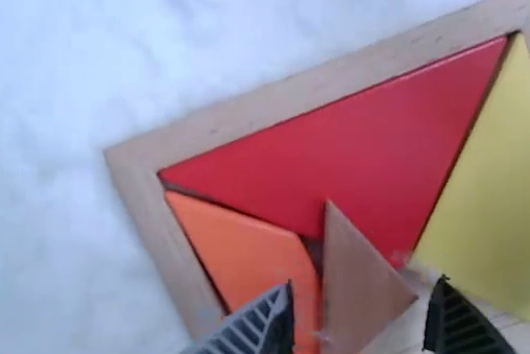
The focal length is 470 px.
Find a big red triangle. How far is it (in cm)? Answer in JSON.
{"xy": [375, 164], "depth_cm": 12.4}
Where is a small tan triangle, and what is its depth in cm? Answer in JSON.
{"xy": [357, 290], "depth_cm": 12.8}
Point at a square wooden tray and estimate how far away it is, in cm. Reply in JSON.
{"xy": [134, 190], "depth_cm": 12.3}
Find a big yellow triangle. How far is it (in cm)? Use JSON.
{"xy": [508, 205], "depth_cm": 12.9}
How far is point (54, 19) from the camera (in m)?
0.118
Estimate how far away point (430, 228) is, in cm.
12.8
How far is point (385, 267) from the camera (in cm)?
12.6
